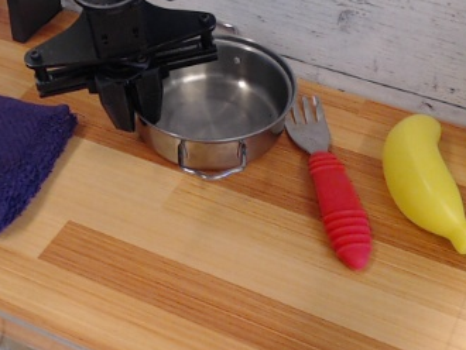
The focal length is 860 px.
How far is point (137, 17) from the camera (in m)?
0.431
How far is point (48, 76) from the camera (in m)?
0.468
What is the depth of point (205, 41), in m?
0.468
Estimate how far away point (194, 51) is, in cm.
47.2
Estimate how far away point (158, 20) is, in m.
0.461
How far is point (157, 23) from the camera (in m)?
0.460
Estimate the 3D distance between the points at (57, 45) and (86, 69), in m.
0.022
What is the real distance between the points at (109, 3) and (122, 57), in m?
0.045
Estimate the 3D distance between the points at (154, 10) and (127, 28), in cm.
3.5
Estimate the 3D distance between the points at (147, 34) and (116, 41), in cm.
1.7
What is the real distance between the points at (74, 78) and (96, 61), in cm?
2.3
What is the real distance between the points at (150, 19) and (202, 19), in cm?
2.8
